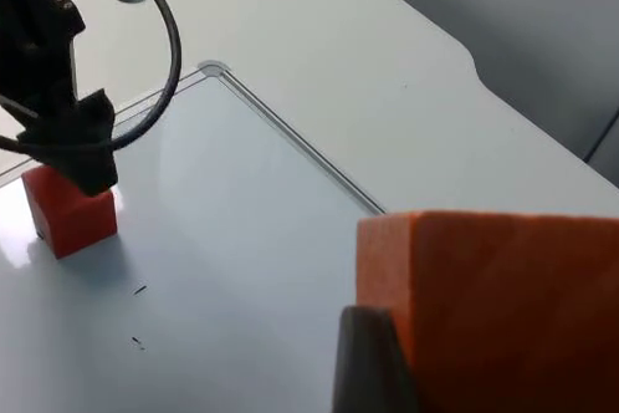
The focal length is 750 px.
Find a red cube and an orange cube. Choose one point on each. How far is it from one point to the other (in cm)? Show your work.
Red cube: at (71, 212), depth ≈ 53.2 cm
Orange cube: at (518, 300), depth ≈ 9.8 cm
Difference across the image ≈ 16.4 cm
Depth difference = 53.2 − 9.8 = 43.4 cm
Straight-line distance = √(difference across the image² + depth difference²) = √(16.4² + 43.4²) = 46.4 cm
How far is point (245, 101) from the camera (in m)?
0.684
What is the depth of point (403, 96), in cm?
71.8
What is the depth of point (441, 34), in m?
0.783
